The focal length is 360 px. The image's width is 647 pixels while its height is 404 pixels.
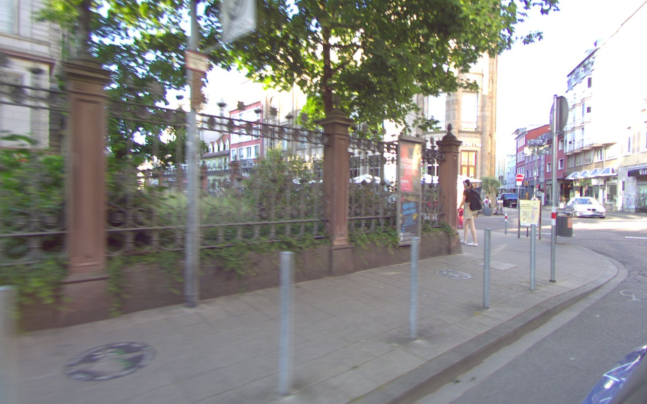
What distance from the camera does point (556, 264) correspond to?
739 cm

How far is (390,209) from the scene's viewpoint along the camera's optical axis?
7647mm

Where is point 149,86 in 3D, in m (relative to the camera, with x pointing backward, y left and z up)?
(-4.00, 1.92, 1.23)

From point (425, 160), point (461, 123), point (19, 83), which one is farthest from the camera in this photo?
point (461, 123)

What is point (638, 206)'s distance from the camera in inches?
1259

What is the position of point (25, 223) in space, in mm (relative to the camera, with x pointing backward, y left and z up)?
(-3413, 2795, -192)

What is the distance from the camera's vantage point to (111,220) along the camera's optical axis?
13.3ft

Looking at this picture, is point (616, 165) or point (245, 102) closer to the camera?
point (245, 102)

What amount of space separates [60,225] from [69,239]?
220mm

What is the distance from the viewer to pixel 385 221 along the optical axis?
7.34 metres

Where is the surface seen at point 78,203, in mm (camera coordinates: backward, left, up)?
(-3519, 2372, -14)

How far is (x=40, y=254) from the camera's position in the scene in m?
3.51

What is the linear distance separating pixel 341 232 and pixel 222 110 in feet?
8.36

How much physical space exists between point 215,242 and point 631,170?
41.7m

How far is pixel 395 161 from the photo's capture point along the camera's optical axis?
268 inches

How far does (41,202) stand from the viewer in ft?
11.7

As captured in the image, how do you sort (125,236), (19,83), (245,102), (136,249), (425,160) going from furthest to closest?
(425,160), (245,102), (125,236), (136,249), (19,83)

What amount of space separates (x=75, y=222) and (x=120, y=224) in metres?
0.74

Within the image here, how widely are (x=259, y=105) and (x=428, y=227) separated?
443 cm

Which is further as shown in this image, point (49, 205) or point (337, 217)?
point (337, 217)

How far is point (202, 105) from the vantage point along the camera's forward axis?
13.1 feet

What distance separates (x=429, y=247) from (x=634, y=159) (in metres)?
36.9

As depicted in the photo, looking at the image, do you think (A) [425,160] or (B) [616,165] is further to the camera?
(B) [616,165]
